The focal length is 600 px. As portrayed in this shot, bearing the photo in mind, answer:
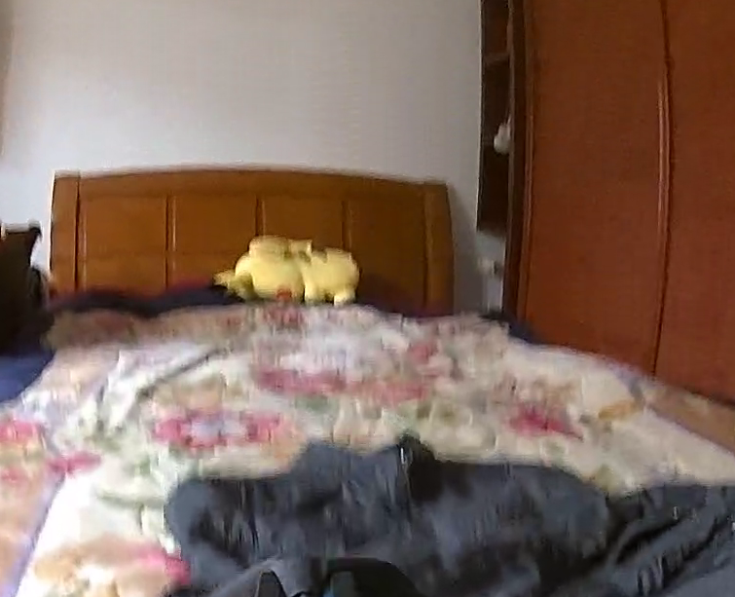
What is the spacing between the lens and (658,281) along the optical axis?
53.80 inches

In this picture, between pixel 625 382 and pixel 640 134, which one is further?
pixel 640 134

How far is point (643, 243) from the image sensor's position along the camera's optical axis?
4.702ft

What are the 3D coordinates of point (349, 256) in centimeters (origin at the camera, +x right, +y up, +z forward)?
(-5.8, 13.7, 196.0)

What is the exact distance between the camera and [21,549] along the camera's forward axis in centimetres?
46.3

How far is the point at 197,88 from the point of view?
194.7 centimetres

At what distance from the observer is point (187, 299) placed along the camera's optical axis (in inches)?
67.01

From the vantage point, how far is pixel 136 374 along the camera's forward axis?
1.130 metres

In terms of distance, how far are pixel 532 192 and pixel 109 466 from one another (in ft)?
5.346

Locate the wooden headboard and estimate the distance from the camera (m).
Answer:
(254, 219), 2.000 m

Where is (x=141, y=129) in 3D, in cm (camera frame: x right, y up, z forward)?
(-73.9, 61.1, 190.4)

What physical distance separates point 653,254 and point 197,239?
1379 mm

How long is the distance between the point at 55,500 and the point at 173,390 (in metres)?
0.476

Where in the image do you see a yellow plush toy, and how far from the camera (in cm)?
(293, 268), 186.4 cm

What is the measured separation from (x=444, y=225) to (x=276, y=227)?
619 millimetres

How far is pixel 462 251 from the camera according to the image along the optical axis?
2.267 metres

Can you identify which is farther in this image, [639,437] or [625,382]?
[625,382]

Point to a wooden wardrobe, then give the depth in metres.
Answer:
[712,131], 1.196 metres

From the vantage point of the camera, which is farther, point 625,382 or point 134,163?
point 134,163

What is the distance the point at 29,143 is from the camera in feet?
5.855
